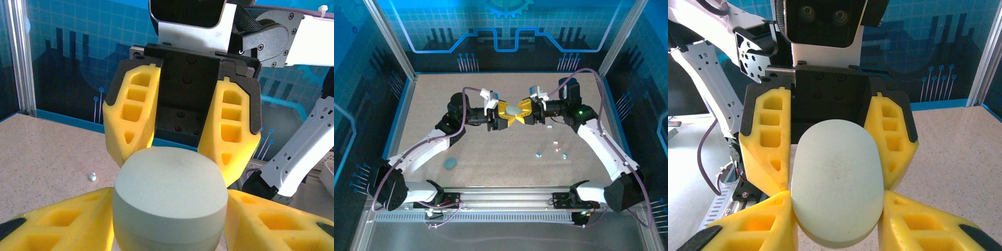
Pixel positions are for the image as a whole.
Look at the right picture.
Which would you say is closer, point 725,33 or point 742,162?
point 725,33

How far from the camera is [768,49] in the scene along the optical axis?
23.1cm

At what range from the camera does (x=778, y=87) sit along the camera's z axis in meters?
0.13

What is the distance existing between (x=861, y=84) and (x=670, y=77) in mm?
902

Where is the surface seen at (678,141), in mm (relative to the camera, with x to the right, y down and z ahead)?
(-560, 49, 719)

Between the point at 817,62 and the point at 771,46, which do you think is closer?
the point at 817,62

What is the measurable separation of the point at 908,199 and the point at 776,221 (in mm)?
50

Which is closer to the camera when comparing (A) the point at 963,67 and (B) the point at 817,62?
(B) the point at 817,62

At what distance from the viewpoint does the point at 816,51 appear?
0.15 meters

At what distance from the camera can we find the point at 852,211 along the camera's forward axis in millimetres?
80

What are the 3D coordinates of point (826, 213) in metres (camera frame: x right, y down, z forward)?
(-0.003, 0.033, 0.079)

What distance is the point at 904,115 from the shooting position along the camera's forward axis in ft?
0.42

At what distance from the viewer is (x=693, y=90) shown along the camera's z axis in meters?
0.79

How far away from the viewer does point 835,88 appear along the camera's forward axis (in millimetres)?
150

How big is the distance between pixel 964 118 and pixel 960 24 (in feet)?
1.00

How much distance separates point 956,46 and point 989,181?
0.46 m

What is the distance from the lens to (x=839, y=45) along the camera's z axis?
12.8cm
